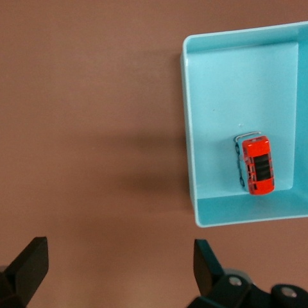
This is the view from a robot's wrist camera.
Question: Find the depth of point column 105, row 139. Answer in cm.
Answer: It's about 50.5 cm away.

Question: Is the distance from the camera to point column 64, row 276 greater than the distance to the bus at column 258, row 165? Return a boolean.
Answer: true

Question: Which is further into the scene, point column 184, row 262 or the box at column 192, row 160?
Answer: I'd go with point column 184, row 262.

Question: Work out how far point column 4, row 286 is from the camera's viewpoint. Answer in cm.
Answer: Its depth is about 10.0 cm.

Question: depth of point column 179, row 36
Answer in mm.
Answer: 468 mm or so.

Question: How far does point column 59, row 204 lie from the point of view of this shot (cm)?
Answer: It's roughly 53.1 cm from the lens.

